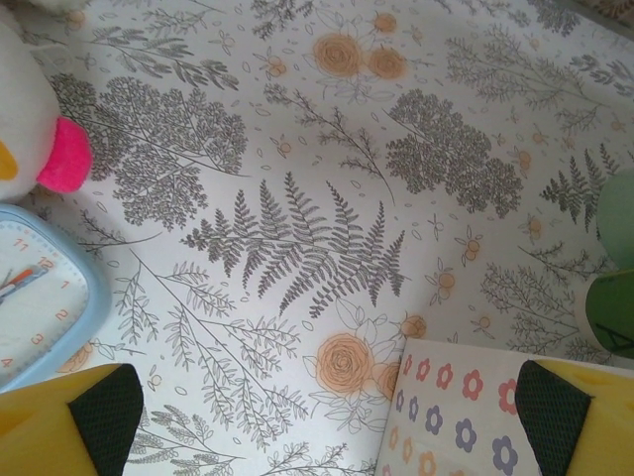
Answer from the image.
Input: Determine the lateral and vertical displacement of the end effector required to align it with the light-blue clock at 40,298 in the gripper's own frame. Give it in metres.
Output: 0.154 to the left / 0.048 down
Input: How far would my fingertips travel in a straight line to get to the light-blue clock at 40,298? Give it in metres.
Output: 0.190
